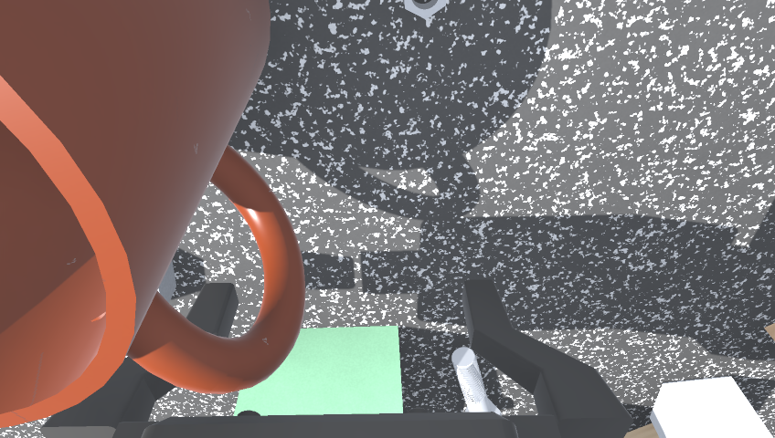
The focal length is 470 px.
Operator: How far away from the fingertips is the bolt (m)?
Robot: 0.078 m
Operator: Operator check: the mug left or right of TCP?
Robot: left
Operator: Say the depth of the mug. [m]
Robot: 0.048 m
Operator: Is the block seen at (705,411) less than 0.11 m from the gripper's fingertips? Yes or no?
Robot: no
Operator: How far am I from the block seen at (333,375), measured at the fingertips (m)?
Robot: 0.041 m
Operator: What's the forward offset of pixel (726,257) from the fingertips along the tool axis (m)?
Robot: 0.021 m
